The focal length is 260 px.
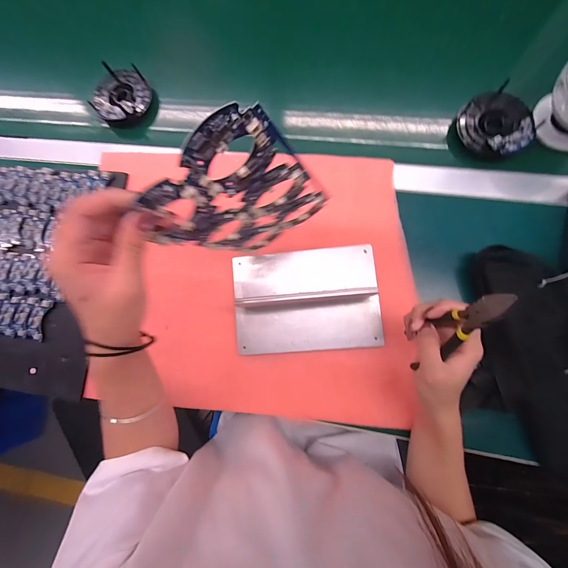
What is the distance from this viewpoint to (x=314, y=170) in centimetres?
39.8

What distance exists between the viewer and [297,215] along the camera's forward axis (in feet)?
1.063

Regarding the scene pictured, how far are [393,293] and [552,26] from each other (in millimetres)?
727

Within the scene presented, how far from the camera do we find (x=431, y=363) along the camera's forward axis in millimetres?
260

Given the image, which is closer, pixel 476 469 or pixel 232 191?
pixel 232 191

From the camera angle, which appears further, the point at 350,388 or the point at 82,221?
the point at 350,388

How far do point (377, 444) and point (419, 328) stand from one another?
0.841ft

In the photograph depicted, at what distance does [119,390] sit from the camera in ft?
0.808

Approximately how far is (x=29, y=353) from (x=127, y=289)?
1.161 feet

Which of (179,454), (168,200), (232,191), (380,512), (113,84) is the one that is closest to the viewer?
(168,200)

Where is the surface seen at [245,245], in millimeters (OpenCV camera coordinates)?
(-50, -50, 340)

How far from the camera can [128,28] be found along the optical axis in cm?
114.4

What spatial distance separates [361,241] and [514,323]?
0.724 feet

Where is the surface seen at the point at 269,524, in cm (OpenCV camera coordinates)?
(-1.2, 19.8, 21.7)

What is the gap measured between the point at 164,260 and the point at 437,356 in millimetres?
370

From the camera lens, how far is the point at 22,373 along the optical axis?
39.8 centimetres

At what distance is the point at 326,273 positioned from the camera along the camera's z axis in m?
0.380

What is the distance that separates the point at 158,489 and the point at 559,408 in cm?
47.0

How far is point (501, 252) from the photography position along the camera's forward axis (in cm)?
32.7

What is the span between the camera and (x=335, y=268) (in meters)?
0.379

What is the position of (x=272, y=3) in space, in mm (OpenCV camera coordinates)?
(-39, -983, 920)

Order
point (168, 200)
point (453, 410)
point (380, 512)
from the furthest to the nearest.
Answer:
point (453, 410) → point (380, 512) → point (168, 200)

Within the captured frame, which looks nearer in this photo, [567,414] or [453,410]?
[453,410]
